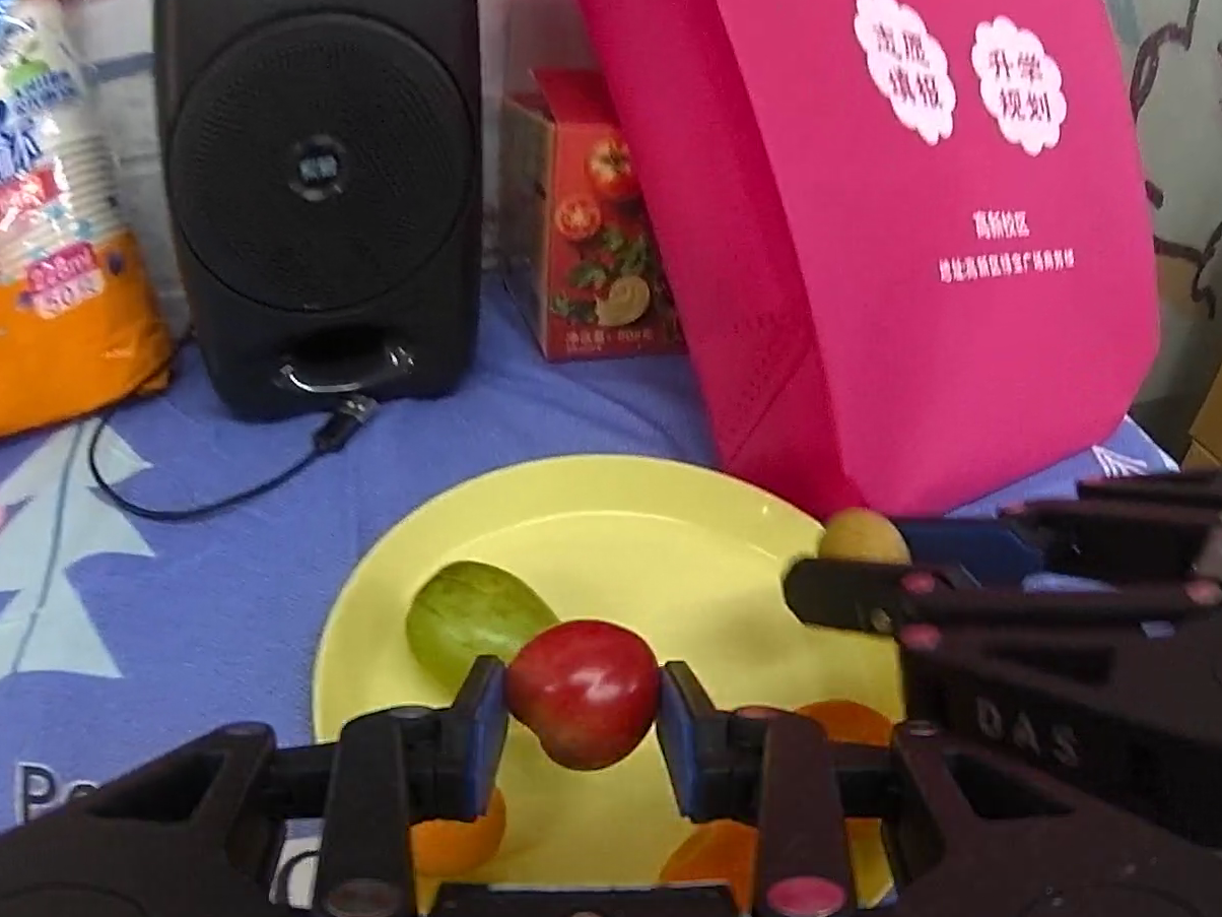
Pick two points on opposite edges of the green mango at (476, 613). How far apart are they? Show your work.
Physical size ≈ 3.6 cm
Edges: (418, 661), (519, 579)
Size in the image = sqrt((519 - 418)^2 + (661 - 579)^2) = 130 px
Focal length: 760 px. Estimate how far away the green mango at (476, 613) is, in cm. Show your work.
Depth = focal length * physical size / size in the image = 760 * 3.6 / 130 = 21.0 cm
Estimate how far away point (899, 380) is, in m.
0.26
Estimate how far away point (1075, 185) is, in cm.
31.1
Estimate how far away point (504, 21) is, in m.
0.35
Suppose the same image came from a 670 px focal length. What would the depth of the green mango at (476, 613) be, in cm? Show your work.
Depth = focal length * physical size / size in the image = 670 * 3.6 / 130 = 18.6 cm
